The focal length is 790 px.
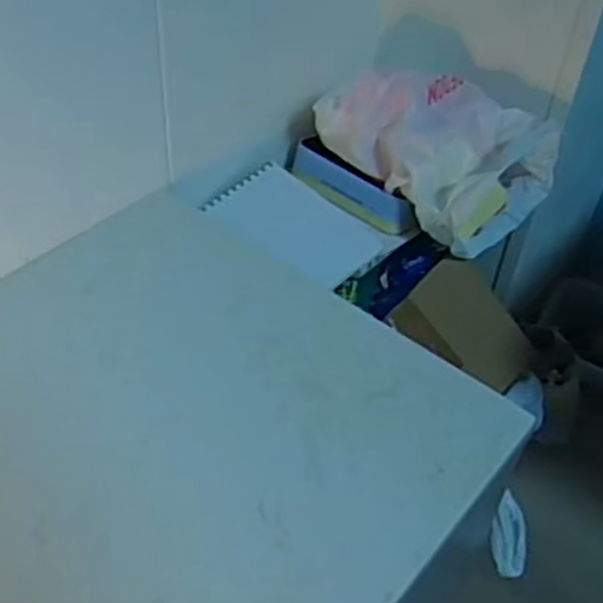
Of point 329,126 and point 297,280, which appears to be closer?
point 297,280

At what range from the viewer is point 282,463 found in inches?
27.15

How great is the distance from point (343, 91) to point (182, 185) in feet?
0.78

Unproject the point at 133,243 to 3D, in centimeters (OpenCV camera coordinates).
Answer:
(-18.7, -6.5, 88.9)

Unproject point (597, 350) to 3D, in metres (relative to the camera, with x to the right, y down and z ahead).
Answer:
(0.554, 0.092, 1.469)

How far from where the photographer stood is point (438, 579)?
0.89m

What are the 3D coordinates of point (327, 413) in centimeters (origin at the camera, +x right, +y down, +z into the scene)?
(2.4, 10.2, 73.0)

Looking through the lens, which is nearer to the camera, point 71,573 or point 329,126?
point 71,573

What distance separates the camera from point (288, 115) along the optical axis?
1076mm

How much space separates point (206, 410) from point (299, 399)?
86 mm

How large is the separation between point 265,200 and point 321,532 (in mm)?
519

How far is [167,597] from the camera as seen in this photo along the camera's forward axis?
59.5 cm

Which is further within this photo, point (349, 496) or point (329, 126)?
point (329, 126)

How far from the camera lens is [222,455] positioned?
0.69 metres

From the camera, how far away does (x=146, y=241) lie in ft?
2.94

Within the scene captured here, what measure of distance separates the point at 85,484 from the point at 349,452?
22.4 centimetres

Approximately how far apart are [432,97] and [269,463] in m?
0.54

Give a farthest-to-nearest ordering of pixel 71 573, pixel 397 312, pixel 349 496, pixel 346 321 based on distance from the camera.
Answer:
pixel 397 312 → pixel 346 321 → pixel 349 496 → pixel 71 573

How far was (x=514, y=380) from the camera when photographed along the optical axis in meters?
1.06

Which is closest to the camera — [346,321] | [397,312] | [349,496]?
[349,496]

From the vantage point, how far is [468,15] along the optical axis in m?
1.01

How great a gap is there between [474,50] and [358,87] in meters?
0.18

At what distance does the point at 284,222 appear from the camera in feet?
3.38
